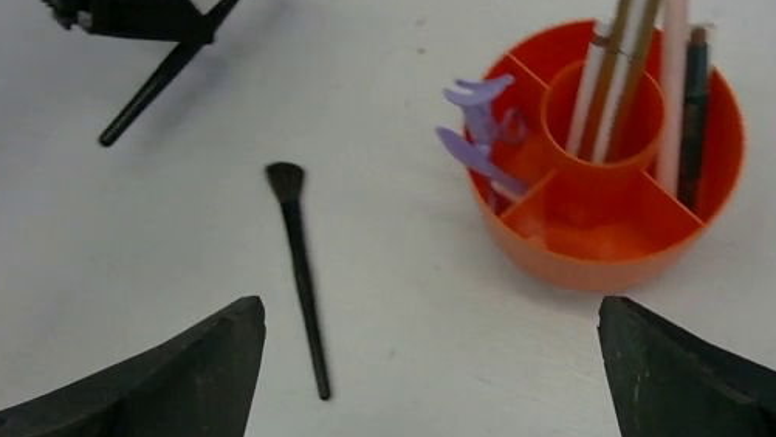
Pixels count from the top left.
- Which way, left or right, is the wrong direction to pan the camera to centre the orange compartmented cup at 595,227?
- left
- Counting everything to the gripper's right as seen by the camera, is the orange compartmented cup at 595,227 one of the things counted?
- yes
